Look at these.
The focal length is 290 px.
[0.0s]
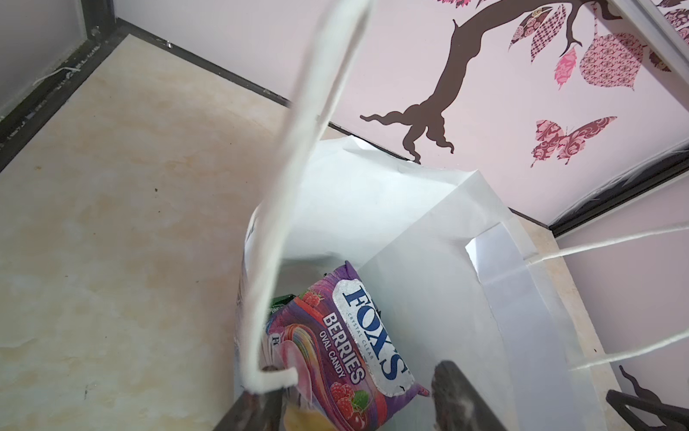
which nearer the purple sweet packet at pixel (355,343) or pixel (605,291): The purple sweet packet at pixel (355,343).
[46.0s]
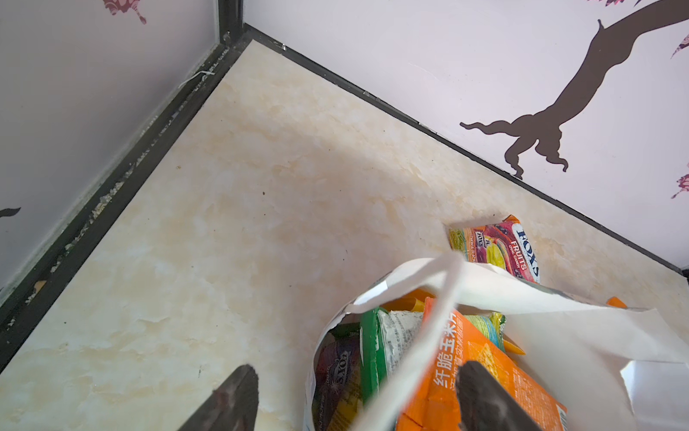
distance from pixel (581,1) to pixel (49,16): 61 cm.
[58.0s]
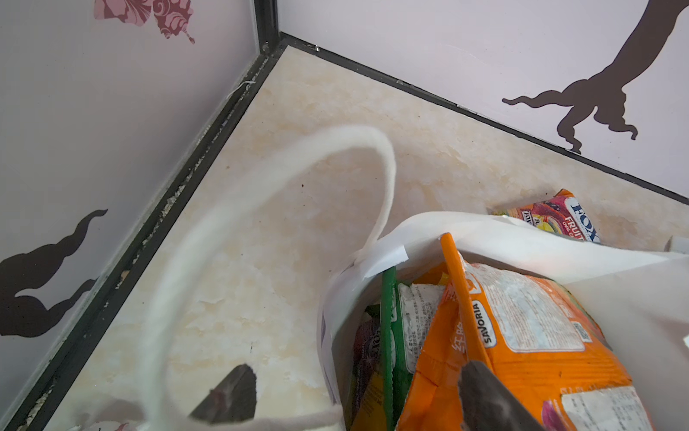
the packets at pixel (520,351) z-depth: 14 cm.
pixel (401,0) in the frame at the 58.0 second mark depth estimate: 46 cm.
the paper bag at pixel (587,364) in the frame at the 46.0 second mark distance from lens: 21 cm.
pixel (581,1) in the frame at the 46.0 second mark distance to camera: 39 cm.
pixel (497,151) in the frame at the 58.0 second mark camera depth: 51 cm.
